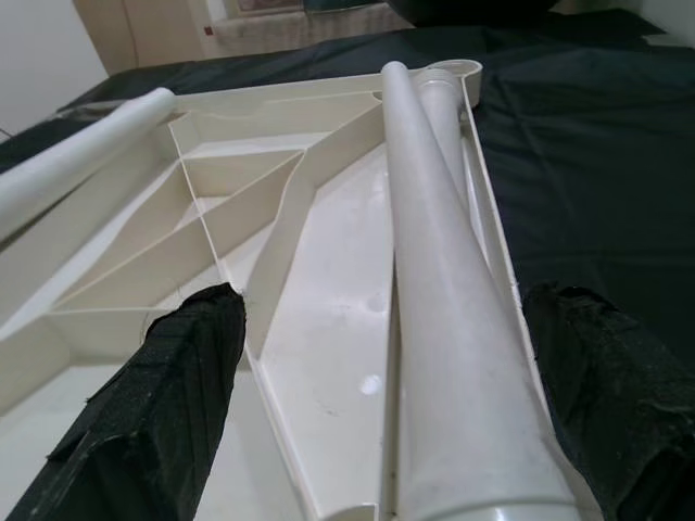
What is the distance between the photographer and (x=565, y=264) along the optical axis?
224mm

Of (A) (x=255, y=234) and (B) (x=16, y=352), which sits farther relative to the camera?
(A) (x=255, y=234)

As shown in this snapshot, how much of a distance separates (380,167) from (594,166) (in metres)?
0.144

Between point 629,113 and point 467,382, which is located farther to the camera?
point 629,113

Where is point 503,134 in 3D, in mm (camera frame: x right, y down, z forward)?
(123, -97, 352)

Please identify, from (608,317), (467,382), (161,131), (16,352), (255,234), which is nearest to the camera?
(608,317)

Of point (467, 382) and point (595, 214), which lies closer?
point (467, 382)

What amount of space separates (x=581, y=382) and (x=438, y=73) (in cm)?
33.3

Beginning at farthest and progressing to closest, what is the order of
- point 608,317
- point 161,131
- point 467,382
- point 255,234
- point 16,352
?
1. point 161,131
2. point 255,234
3. point 16,352
4. point 467,382
5. point 608,317

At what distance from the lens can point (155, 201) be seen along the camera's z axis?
1.028 feet

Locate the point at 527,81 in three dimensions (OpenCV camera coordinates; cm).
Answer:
(17.5, -17.2, 43.6)

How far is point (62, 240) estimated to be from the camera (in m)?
0.298

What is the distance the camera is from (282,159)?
12.12 inches

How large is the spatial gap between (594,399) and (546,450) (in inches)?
1.38

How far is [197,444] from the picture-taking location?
75mm

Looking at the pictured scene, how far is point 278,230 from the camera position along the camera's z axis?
9.71 inches

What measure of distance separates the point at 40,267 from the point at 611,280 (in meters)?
0.329

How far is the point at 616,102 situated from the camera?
0.370 meters

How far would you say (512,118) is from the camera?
372 mm

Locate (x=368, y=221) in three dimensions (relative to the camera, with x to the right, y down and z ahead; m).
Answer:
(0.012, -0.021, 0.273)

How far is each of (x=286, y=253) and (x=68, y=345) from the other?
11.4 cm

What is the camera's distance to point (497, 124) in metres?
0.368

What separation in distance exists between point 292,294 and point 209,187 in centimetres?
14.7
